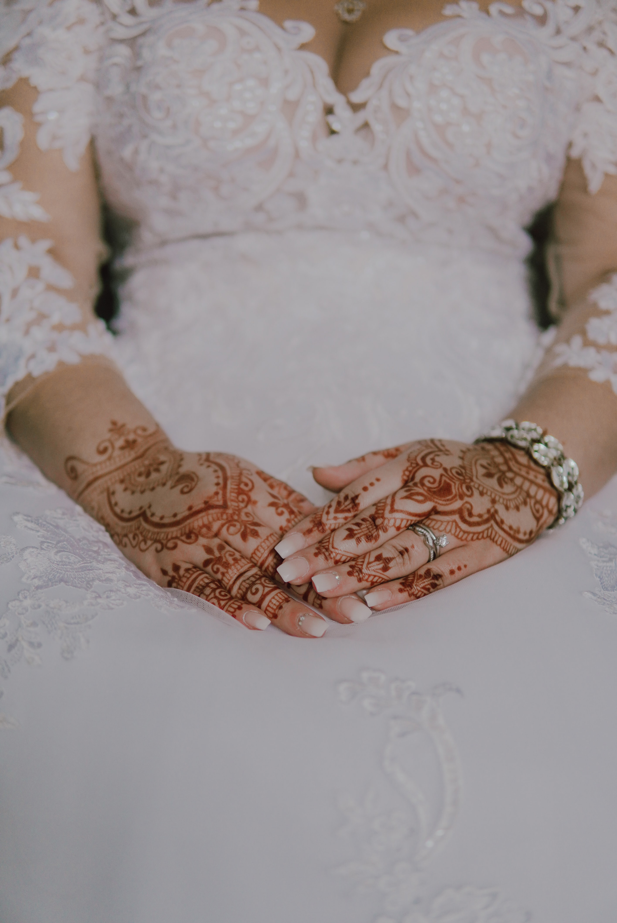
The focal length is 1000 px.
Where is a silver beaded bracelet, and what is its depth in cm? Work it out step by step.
Position in the image: (546, 460)
Opposite edges: (508, 420), (580, 505)
Size in the image = √((580 − 508)² + (505 − 420)²) = 111 px
True size ≈ 6.2 cm
Distance from the camera = focal length × true size ÷ size in the image = 1000 × 6.2 ÷ 111 = 55.9 cm
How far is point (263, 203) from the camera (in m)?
0.635
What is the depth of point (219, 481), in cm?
52.5
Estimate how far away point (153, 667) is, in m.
0.418
